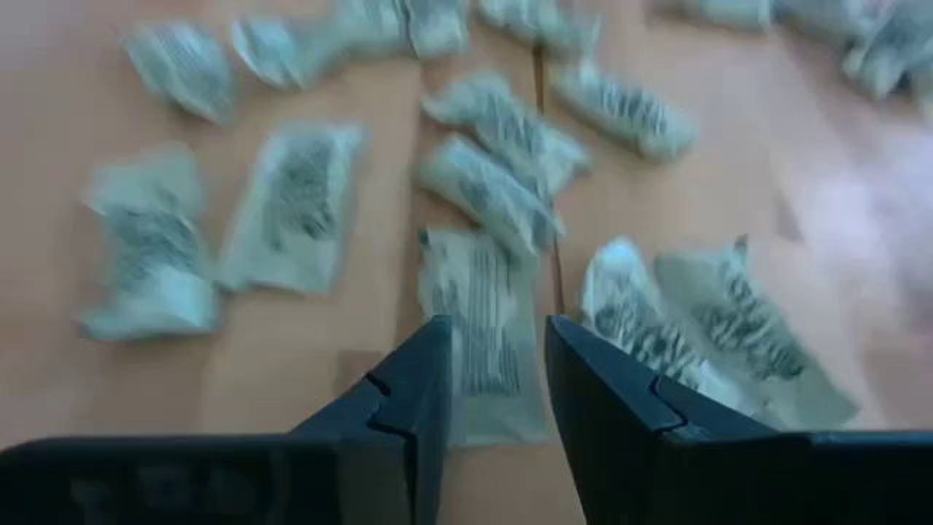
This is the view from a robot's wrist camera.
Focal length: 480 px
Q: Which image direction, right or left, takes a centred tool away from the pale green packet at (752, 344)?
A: left
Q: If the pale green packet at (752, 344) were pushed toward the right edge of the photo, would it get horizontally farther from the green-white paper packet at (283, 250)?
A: yes
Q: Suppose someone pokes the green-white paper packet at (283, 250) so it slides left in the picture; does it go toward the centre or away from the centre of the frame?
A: away from the centre
